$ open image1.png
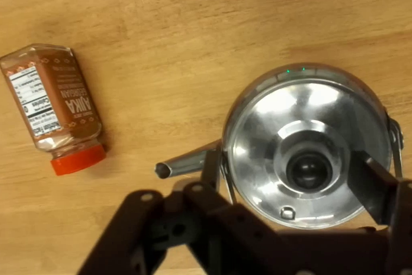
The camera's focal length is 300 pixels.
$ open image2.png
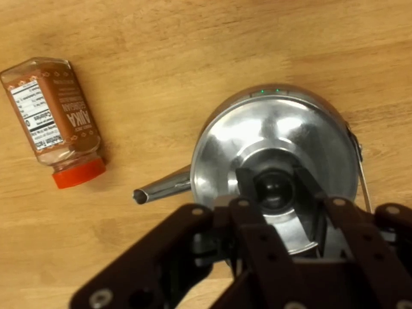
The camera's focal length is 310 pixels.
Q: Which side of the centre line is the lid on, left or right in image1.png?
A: right
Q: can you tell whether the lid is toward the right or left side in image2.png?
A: right
